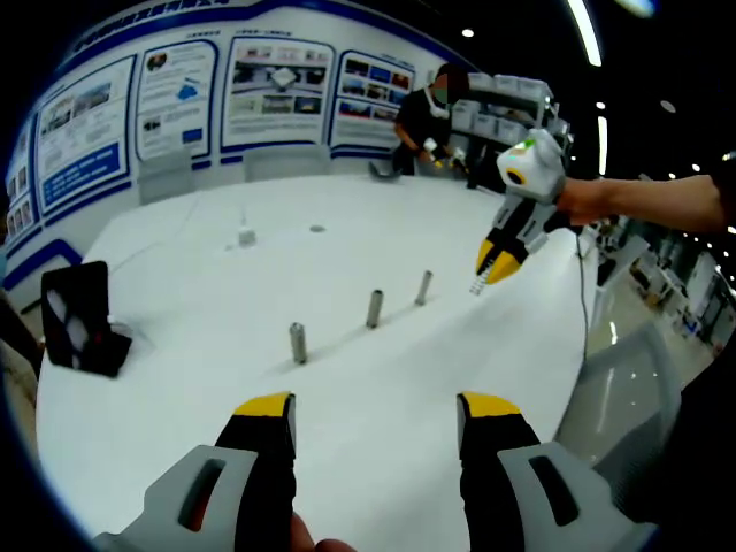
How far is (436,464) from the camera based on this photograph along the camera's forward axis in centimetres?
17.9

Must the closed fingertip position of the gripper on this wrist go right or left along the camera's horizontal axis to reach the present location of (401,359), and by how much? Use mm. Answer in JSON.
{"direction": "right", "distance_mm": 33}

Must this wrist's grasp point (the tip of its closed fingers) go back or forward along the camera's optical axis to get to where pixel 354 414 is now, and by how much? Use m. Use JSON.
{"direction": "forward", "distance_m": 0.103}

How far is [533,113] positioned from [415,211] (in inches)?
97.41

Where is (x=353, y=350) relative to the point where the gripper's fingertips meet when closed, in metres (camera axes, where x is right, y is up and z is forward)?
(-0.026, -0.025, 0.172)

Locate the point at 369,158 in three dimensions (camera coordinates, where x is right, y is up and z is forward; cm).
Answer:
(-2.3, 133.8, 240.8)

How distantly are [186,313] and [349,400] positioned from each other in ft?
0.859

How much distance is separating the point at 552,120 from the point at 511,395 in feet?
10.566

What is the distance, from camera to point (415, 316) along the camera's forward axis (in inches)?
13.90

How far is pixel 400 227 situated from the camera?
0.634 meters

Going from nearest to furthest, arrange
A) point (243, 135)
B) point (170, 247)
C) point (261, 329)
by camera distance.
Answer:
1. point (261, 329)
2. point (170, 247)
3. point (243, 135)

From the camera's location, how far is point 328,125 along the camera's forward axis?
1.926 metres

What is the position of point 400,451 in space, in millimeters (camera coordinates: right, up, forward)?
(27, -161, 190)

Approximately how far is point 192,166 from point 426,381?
7.057 feet

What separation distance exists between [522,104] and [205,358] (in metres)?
2.907

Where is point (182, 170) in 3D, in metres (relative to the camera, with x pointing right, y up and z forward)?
(-1.345, 0.787, 1.208)

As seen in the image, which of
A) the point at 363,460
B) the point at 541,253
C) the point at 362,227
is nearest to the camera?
the point at 363,460

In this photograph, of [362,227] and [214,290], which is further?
[362,227]

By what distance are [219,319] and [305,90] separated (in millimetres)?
2175

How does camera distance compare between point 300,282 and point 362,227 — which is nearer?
point 300,282

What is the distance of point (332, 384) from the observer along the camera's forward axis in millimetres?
244

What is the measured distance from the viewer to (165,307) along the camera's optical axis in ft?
0.900

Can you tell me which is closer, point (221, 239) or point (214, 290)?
point (214, 290)

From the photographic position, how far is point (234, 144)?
5.010ft

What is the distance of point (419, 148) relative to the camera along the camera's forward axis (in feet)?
4.461

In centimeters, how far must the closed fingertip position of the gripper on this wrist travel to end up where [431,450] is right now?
14.1

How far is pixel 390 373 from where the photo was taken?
267mm
